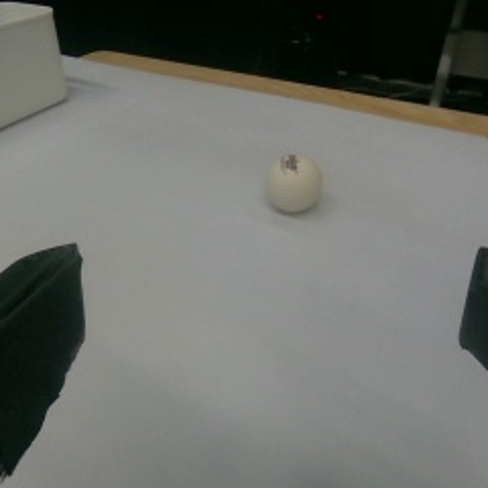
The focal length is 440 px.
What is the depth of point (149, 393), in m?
0.21
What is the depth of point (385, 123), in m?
0.44
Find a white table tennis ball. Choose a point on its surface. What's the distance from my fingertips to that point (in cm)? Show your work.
Where the fingertips would meet: at (261, 269), depth ~ 11.2 cm
White table tennis ball: at (295, 181), depth ~ 29.7 cm
Forward = object depth - fingertip depth = 29.7 - 11.2 = 18.5 cm
Right of the fingertips ~ 3.7 cm
Down from the fingertips ~ -4.8 cm
Total distance = sqrt(forward**2 + right**2 + down**2) = sqrt(18.5**2 + 3.7**2 + (-4.8)**2) = 19.5 cm
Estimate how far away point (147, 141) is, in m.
0.42
